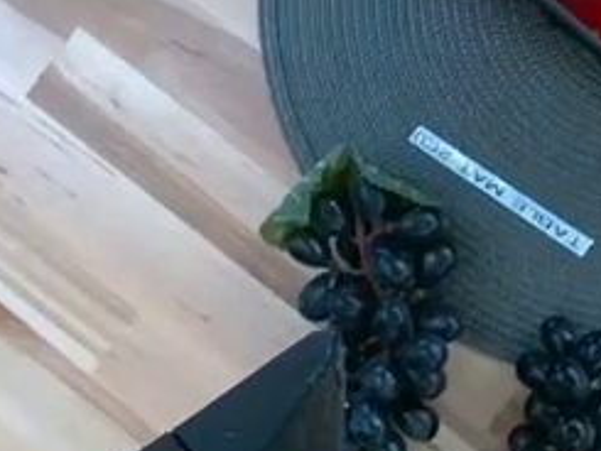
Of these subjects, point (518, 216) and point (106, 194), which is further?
point (106, 194)

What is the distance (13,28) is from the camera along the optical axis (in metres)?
0.432

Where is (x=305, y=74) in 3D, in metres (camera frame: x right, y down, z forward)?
(0.004, -0.073, 0.393)

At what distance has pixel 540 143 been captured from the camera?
0.363 meters

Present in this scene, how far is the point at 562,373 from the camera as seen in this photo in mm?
309

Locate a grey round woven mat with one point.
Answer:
[445, 199]

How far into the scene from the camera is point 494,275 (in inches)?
14.32

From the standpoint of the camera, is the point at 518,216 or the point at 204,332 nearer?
the point at 518,216

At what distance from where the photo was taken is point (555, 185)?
0.360 meters

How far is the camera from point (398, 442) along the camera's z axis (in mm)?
341

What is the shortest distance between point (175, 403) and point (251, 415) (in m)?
0.332

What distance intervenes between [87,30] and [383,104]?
156mm

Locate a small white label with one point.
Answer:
[499,189]

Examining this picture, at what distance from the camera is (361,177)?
338mm

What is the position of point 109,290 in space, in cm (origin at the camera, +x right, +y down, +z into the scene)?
(-9.1, 3.2, 41.1)

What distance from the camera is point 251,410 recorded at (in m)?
0.080

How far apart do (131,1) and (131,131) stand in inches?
2.59

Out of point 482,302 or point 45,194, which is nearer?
point 482,302

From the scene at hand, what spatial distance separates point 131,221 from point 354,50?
0.138 meters
